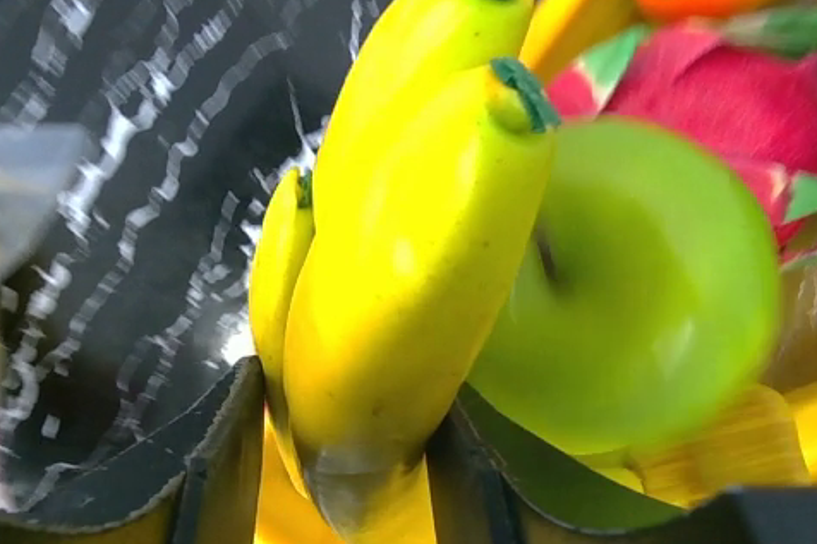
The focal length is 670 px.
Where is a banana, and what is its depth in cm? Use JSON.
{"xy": [404, 287], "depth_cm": 8.3}
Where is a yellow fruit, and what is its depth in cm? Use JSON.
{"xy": [460, 14], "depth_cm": 8.6}
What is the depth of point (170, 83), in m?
0.336
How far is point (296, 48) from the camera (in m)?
0.325
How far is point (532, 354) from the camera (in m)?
0.138
